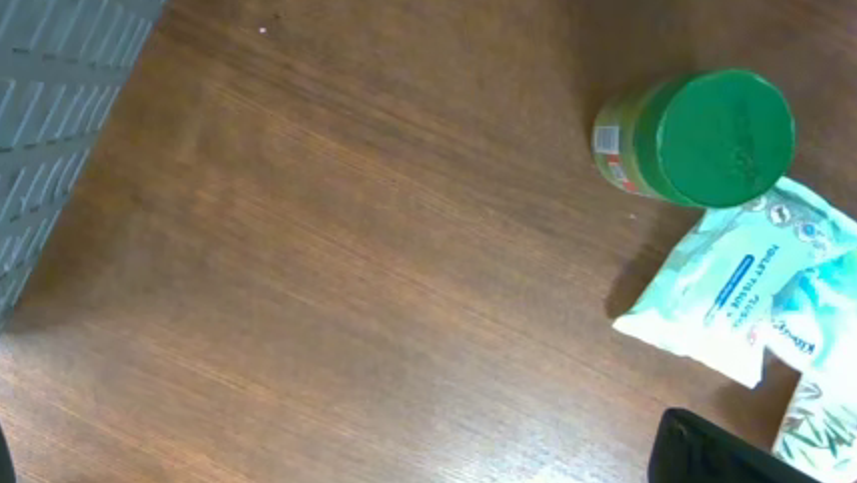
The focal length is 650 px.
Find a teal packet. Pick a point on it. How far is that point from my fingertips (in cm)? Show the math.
Where the fingertips would meet: pixel (330, 450), depth ≈ 9.5 cm
Teal packet: pixel (755, 241), depth ≈ 34.9 cm
Ahead = object depth − fingertip depth = 34.9 − 9.5 = 25.4 cm
Right of the fingertips ≈ 22.7 cm
Down from the fingertips ≈ -2.2 cm
Distance = √(ahead² + right² + down²) = √(25.4² + 22.7² + (-2.2)²) = 34.1 cm
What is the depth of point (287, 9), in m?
0.38
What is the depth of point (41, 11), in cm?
19.6
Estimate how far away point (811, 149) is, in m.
0.39
